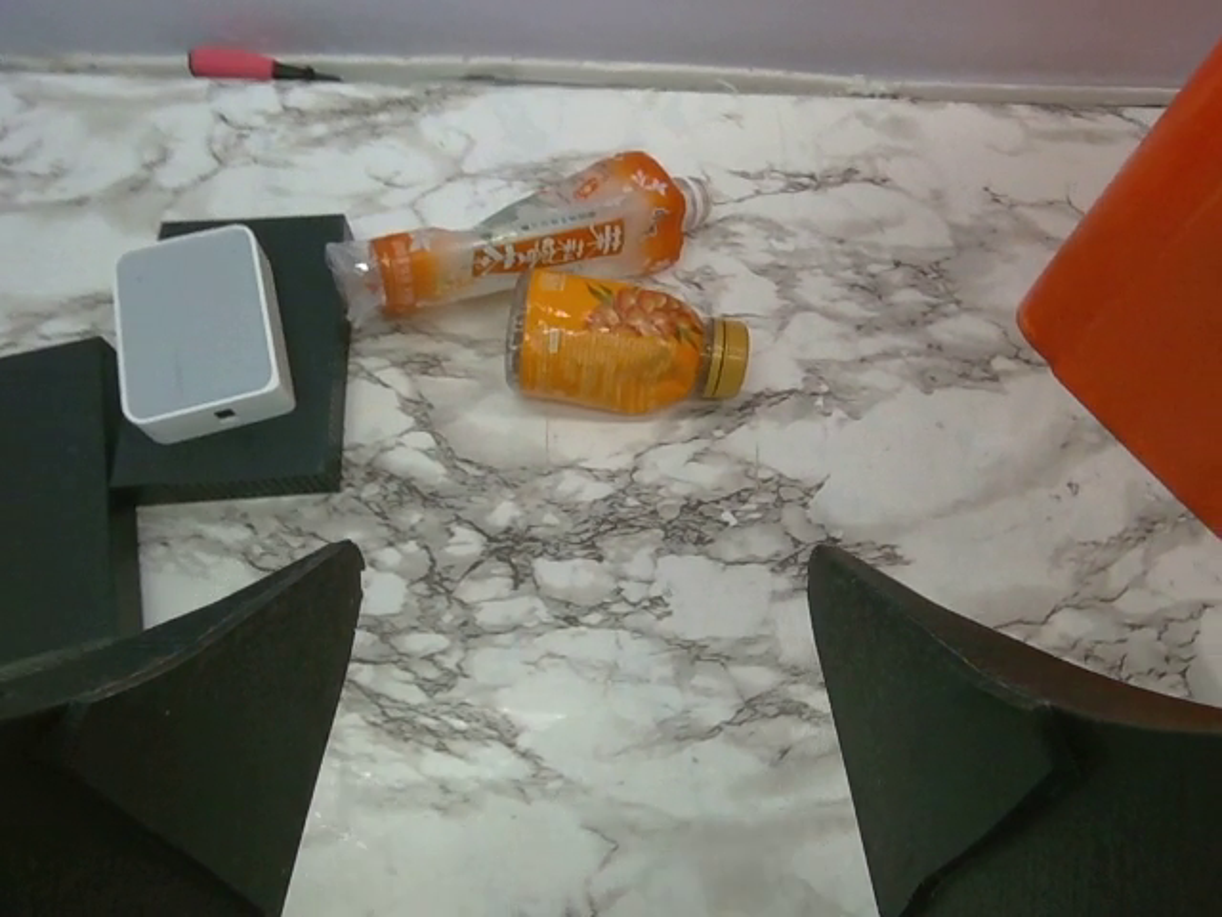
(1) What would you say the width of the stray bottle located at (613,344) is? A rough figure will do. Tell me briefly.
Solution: Probably around 6 centimetres.
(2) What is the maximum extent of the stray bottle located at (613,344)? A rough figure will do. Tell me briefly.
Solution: Somewhere around 12 centimetres.
